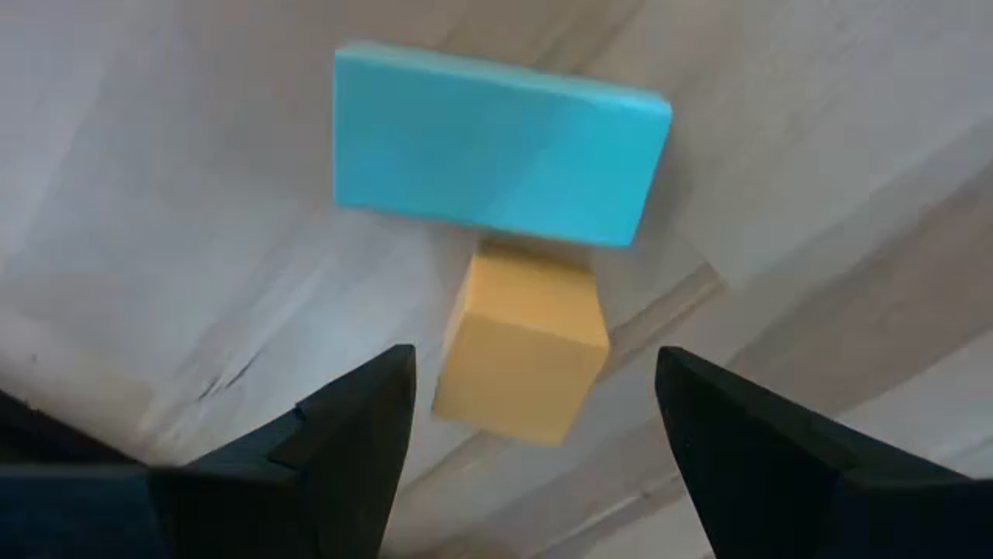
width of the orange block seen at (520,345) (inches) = 1.2
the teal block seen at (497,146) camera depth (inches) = 3.6
